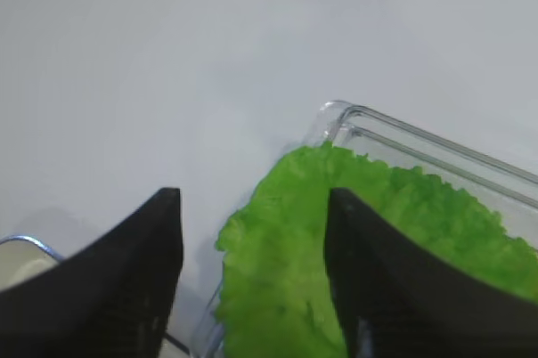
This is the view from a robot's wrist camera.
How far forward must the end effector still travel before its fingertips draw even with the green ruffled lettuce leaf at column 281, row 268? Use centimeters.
4.3cm in the pointing direction.

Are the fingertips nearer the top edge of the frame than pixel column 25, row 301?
Yes.

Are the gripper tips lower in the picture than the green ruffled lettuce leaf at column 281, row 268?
No.

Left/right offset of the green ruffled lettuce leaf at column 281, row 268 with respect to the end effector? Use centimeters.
Should be 1.1cm to the right.

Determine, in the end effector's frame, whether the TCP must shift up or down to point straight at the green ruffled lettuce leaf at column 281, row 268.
It's down in the gripper's frame.

